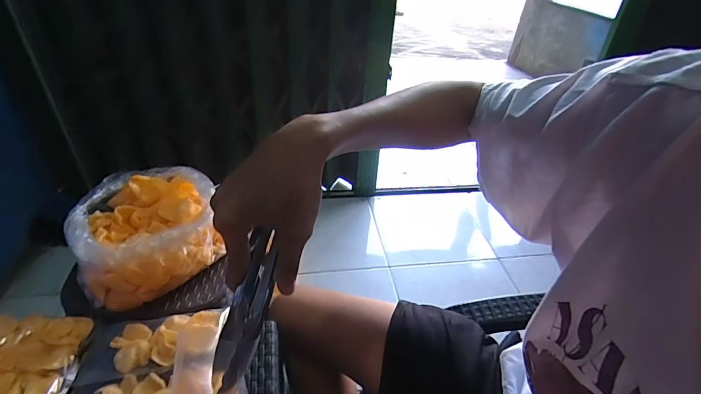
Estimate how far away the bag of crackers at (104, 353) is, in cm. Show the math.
Endpoints: (74, 379), (171, 364)
Actual span ≈ 13.7 cm
Apparent span = √((171 - 74)² + (379 - 364)²) = 98 px
Focal length ≈ 380 px
Distance = focal length × actual span / apparent span = 380 × 13.7 / 98 = 53.1 cm
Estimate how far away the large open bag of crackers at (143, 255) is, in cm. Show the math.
Endpoints: (71, 250), (224, 251)
Actual span ≈ 25.3 cm
Apparent span = √((224 - 71)² + (251 - 250)²) = 153 px
Distance = focal length × actual span / apparent span = 380 × 25.3 / 153 = 62.8 cm
